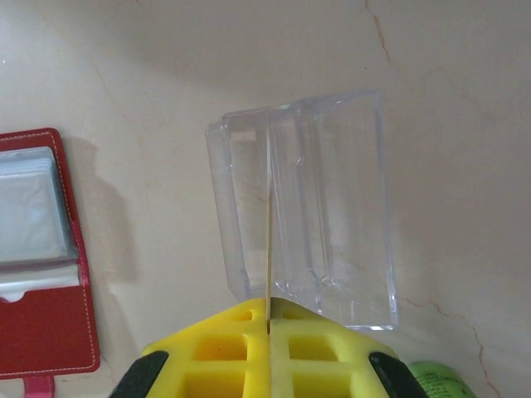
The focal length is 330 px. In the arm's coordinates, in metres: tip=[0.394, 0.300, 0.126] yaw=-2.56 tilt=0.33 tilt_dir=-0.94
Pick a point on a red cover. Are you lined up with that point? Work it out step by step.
Red cover: pixel (48, 333)
Where the gripper would land: (270, 230)
Gap right in the picture ≈ -0.143 m
Gap up in the picture ≈ -0.071 m
Picture right, in the arm's axes = (cos(yaw), sin(yaw)) = (cos(-2.56), sin(-2.56)) = (-0.836, -0.549)
Picture up, in the arm's axes = (-sin(yaw), cos(yaw)) = (0.549, -0.836)
Move = gap right · picture right + gap up · picture up = -0.143 · (-0.836, -0.549) + (-0.071) · (0.549, -0.836) = (0.081, 0.138) m
Target = tip + move = (0.394, 0.300) + (0.081, 0.138) = (0.475, 0.438) m
Length of the move = √(0.081² + 0.138²) = 0.160 m
Lined up (within 0.02 m)? 0.160 ≥ 0.02, so no
